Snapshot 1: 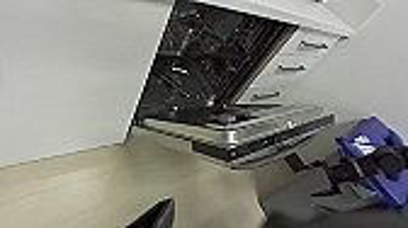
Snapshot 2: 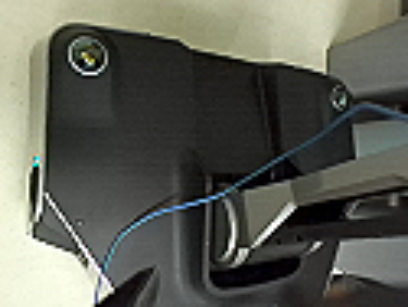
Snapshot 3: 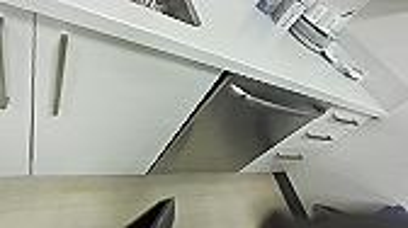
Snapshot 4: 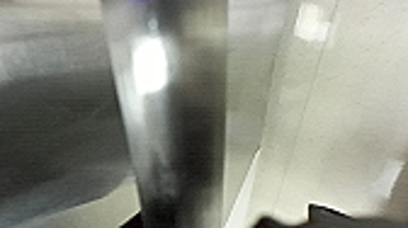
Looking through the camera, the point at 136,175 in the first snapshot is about 1.148 meters away.
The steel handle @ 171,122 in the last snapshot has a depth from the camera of 0.059 meters.
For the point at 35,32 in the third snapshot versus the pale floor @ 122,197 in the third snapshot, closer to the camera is the point at 35,32 in the third snapshot.
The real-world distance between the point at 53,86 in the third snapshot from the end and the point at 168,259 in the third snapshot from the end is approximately 0.292 meters.
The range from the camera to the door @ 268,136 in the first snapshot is 0.631 meters.
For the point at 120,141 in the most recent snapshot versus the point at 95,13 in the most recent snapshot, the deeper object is the point at 120,141 in the most recent snapshot.
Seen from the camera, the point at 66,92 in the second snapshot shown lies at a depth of 0.406 meters.
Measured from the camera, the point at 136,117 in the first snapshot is 1.010 meters away.
